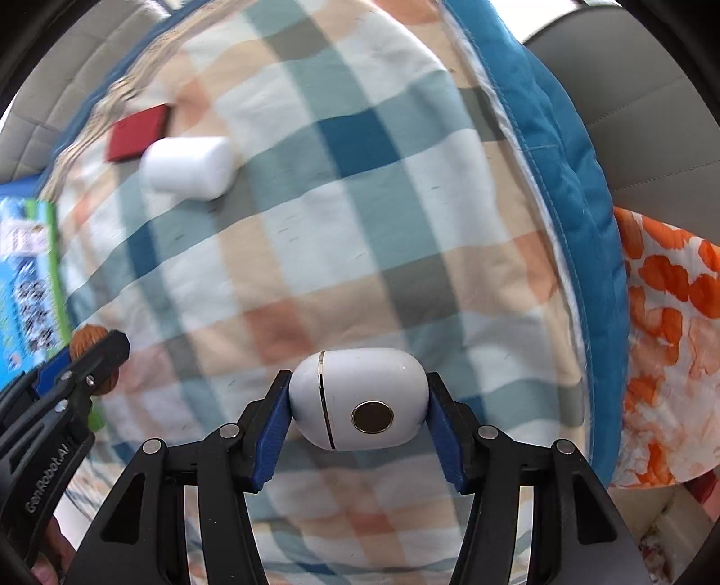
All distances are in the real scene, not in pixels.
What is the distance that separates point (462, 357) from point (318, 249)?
83 mm

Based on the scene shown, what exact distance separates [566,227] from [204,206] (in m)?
0.179

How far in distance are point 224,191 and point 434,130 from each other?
4.05 inches

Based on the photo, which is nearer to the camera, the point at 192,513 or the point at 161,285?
the point at 161,285

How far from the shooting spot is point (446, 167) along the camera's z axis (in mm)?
100

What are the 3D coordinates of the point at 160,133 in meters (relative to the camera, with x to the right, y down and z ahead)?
(-0.125, -0.110, 0.118)

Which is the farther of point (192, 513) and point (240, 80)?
point (192, 513)

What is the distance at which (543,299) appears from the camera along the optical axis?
0.103 meters

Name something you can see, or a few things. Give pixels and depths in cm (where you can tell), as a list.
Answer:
- white earbud case [358, 399]: 9.6 cm
- orange-patterned cloth [666, 324]

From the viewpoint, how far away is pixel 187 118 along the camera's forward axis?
115 mm

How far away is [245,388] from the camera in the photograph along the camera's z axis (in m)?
0.141

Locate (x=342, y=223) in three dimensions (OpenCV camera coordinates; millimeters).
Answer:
(-6, -36, 120)

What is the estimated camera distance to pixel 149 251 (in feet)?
0.443

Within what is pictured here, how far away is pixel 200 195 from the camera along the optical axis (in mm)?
110

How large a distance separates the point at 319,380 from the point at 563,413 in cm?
12.8

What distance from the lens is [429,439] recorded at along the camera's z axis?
0.133 metres

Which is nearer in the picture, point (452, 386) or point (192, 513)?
point (452, 386)

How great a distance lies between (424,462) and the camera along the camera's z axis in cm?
13.6
